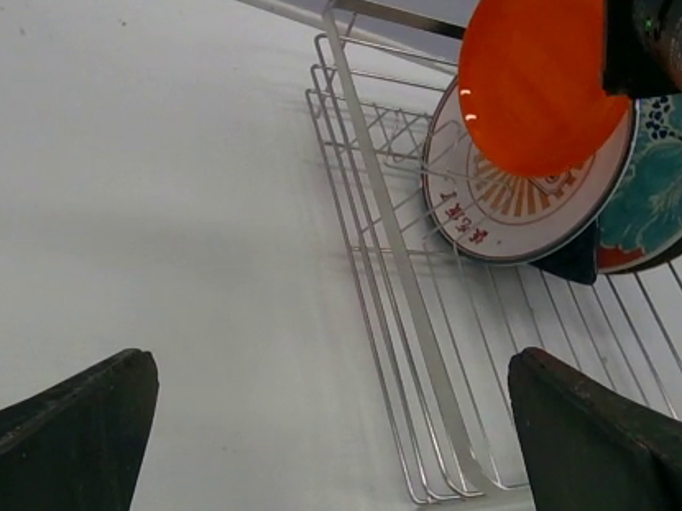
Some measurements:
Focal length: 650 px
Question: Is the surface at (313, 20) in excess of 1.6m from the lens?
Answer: no

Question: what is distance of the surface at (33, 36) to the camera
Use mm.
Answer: 514mm

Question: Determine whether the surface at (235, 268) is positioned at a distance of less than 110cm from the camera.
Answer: yes

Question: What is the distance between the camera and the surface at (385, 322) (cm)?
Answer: 48.8cm

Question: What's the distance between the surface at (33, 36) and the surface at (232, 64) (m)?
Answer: 0.163m

